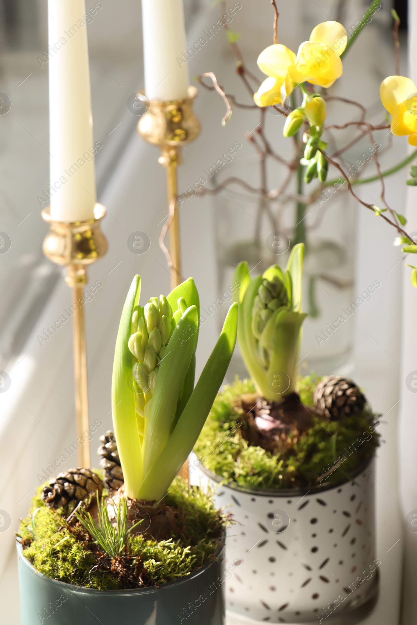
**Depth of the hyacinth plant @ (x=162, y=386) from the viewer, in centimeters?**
55.6 centimeters

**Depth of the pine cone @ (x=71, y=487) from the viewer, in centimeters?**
59.8 centimeters

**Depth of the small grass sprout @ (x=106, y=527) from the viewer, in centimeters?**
55.9 centimeters

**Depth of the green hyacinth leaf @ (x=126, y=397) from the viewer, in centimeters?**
56.9 centimeters

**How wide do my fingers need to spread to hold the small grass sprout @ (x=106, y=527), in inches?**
1.4 inches

